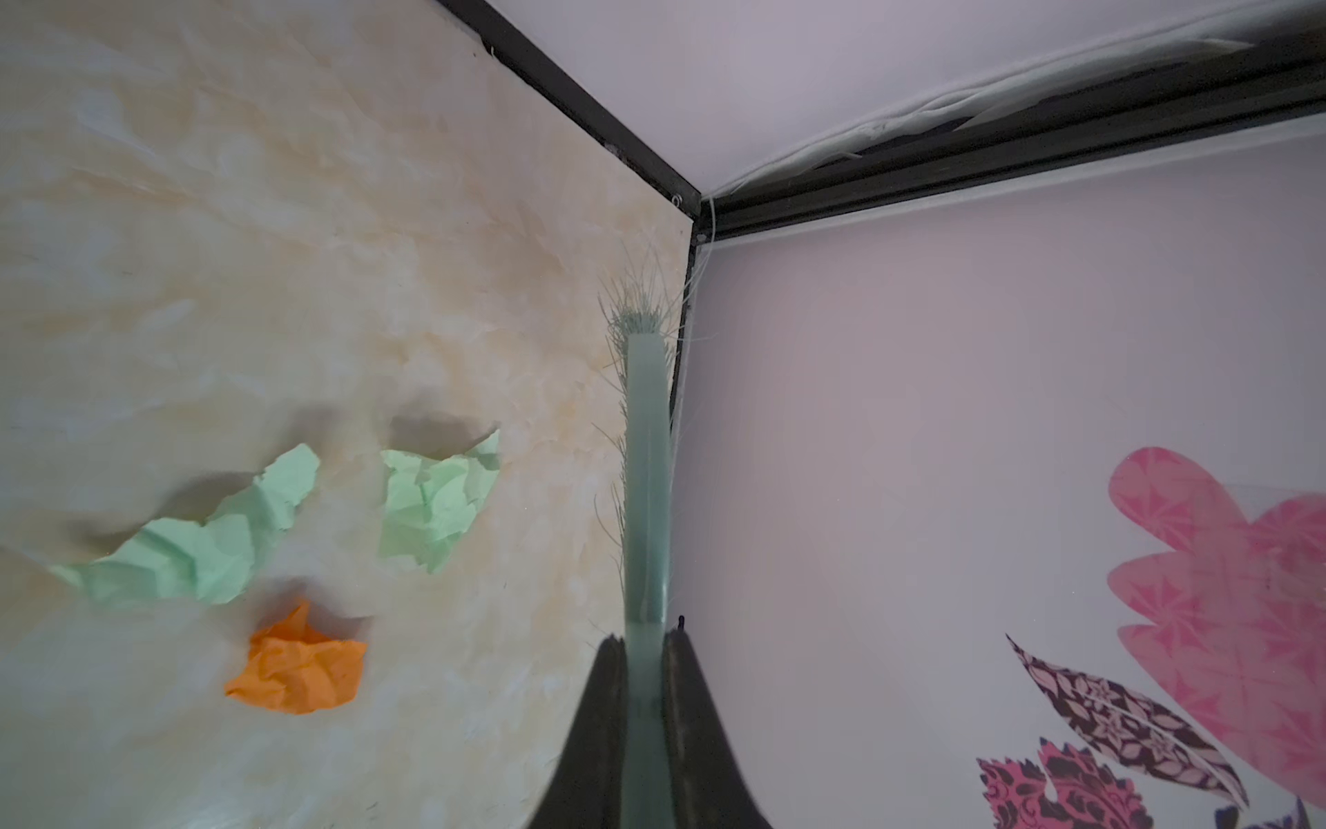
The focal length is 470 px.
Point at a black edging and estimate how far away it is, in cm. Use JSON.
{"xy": [508, 44], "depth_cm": 29.3}
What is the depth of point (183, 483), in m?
0.182
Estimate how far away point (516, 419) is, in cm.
29.3
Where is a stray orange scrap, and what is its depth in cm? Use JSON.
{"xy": [301, 675], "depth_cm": 20.0}
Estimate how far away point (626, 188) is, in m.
0.361
